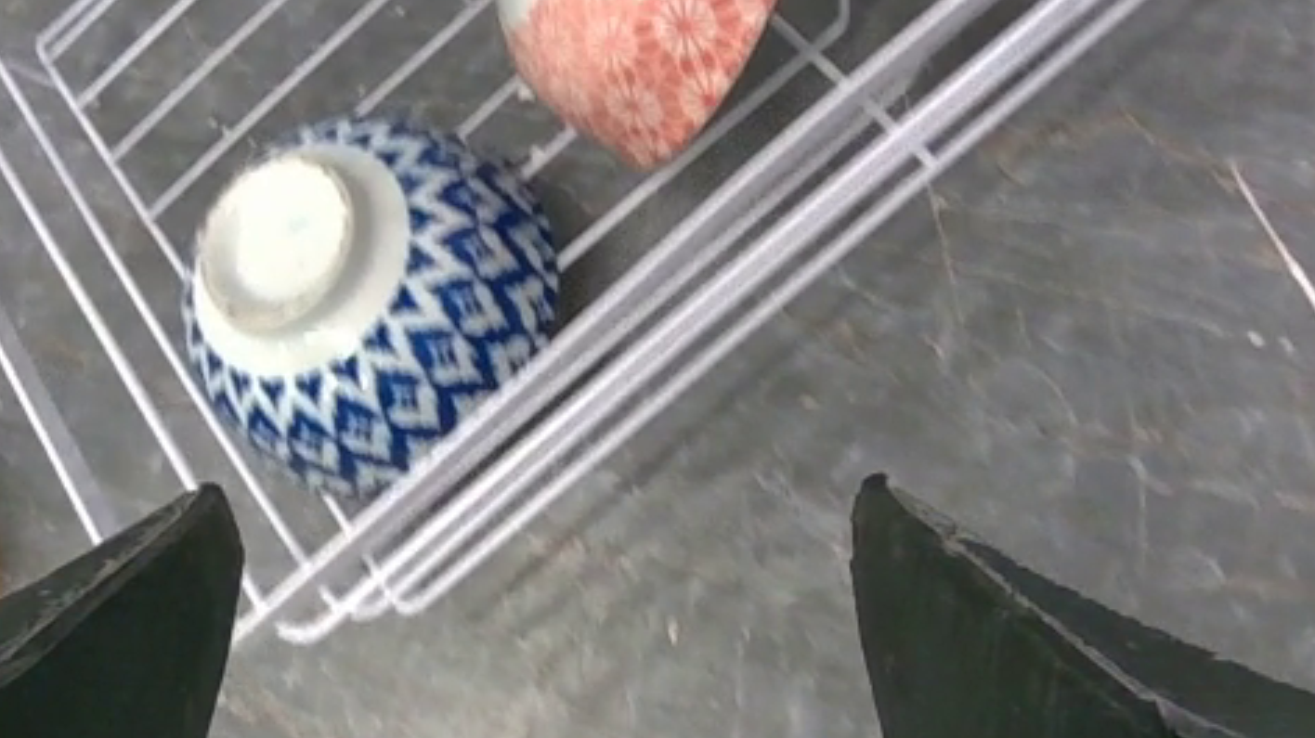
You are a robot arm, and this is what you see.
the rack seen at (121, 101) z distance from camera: 0.46 m.
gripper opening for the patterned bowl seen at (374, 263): 0.10 m.
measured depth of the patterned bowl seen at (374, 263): 0.31 m.
